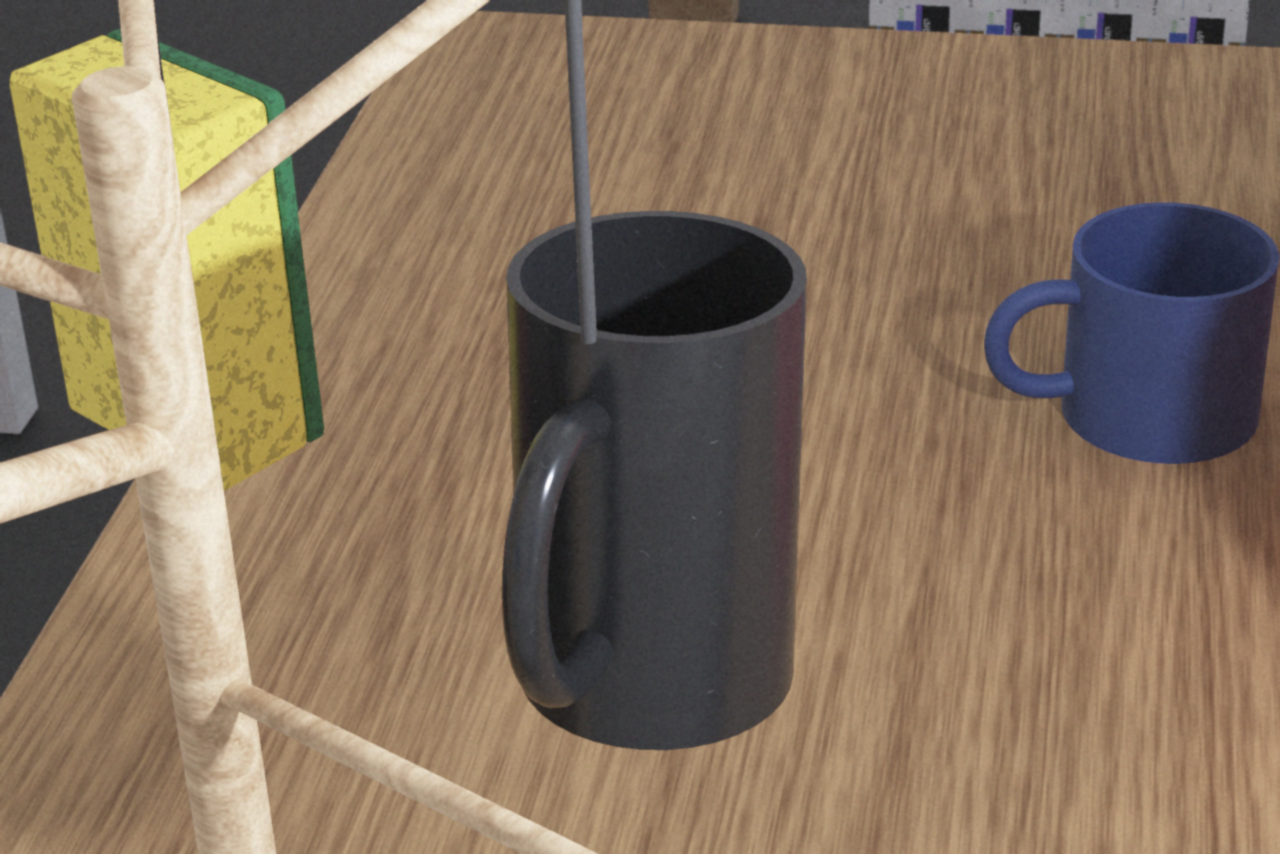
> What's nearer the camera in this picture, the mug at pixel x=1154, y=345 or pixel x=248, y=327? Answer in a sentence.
Pixel x=248, y=327 is closest.
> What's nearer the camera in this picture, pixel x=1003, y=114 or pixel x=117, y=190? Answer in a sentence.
Pixel x=117, y=190 is closest.
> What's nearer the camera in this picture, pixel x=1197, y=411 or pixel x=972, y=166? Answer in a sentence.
Pixel x=1197, y=411 is closest.
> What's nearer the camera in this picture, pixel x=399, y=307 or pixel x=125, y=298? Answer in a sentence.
Pixel x=125, y=298 is closest.
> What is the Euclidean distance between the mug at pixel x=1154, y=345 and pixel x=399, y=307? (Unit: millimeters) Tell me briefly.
Just about 344 millimeters.
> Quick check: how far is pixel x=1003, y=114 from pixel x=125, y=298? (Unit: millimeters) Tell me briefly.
Roughly 862 millimeters in a straight line.
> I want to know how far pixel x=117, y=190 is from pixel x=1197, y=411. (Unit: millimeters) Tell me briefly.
~623 millimeters
